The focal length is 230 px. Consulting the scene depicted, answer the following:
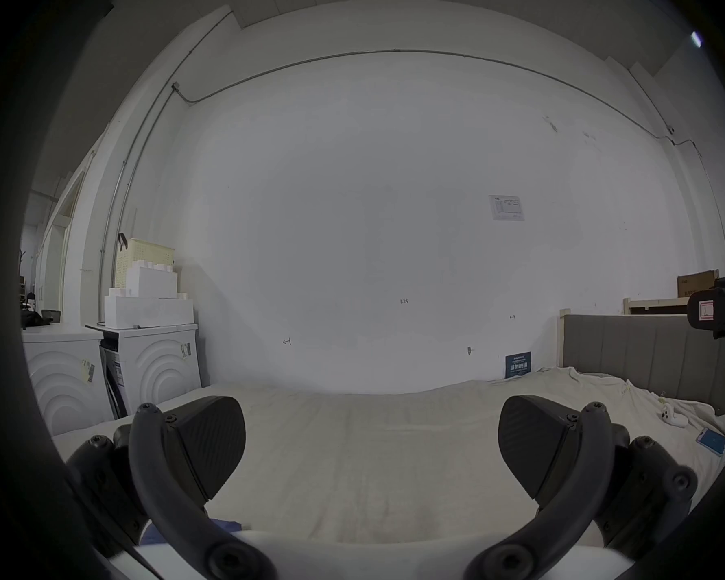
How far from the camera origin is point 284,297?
1.228 metres

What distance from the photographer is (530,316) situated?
1.075 metres

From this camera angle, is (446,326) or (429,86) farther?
(429,86)

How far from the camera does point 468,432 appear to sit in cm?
59.6

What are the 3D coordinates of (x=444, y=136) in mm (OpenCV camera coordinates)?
(513, -976, 1191)

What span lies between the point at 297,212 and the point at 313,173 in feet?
0.858

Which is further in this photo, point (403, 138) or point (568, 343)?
point (403, 138)

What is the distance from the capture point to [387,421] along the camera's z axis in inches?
29.82

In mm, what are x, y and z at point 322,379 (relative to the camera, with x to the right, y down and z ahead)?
(-217, 479, 1169)

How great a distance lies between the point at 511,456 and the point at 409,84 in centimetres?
201.7

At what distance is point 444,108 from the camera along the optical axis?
47.41 inches

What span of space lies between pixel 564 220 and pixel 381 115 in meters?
1.410

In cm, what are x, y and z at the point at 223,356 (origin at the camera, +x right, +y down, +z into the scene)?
(-87.1, 41.7, 125.1)

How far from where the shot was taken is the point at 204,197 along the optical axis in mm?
1349

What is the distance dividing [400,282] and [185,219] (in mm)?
1623

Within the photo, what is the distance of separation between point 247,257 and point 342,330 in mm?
716

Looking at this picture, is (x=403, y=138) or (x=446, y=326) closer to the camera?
(x=446, y=326)

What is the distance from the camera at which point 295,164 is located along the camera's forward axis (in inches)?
50.39

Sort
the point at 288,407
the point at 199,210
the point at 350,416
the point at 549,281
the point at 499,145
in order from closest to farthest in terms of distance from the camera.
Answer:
the point at 350,416, the point at 288,407, the point at 549,281, the point at 499,145, the point at 199,210

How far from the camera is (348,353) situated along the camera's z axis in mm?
1167

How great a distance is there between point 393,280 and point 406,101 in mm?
1273

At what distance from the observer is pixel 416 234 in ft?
3.851

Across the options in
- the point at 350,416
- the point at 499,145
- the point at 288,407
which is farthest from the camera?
the point at 499,145
